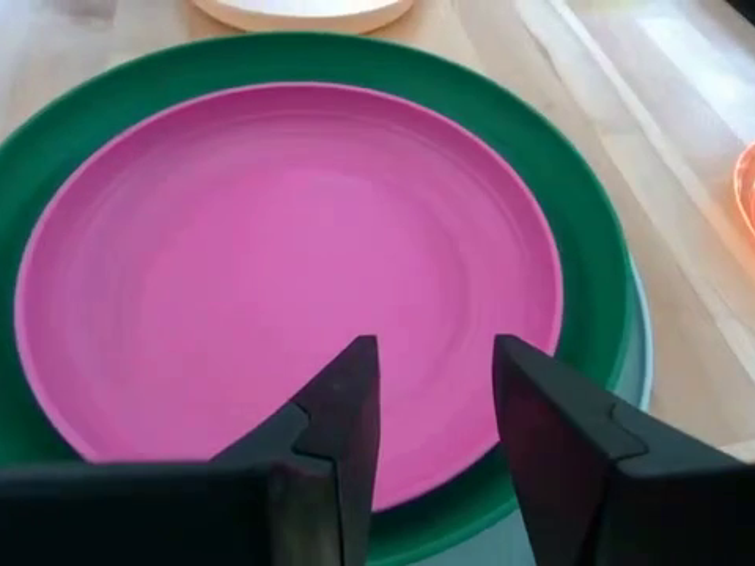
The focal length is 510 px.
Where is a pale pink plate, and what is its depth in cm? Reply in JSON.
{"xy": [294, 219], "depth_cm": 21.9}
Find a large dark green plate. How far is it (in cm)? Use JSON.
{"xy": [3, 431], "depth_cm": 14.3}
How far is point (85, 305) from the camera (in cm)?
17.6
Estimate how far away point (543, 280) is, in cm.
18.8
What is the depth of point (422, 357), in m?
0.186
